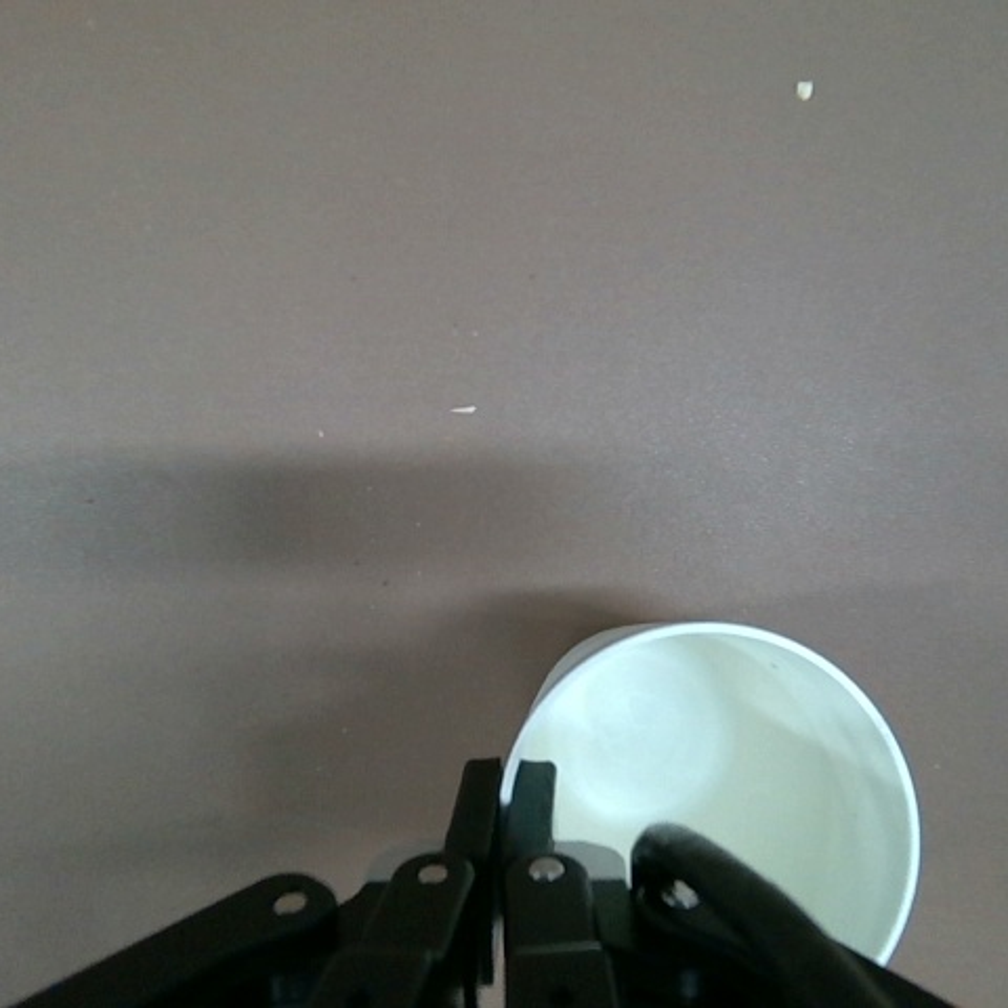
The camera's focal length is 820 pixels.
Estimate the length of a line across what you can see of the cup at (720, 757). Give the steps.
Real size ≈ 7.5 cm
Opposite edges: (542, 689), (918, 833)
Size in pixels = √((918 − 542)² + (833 − 689)²) = 403 px
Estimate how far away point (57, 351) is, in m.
0.21
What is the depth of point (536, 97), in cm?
21.6
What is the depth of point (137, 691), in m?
0.22
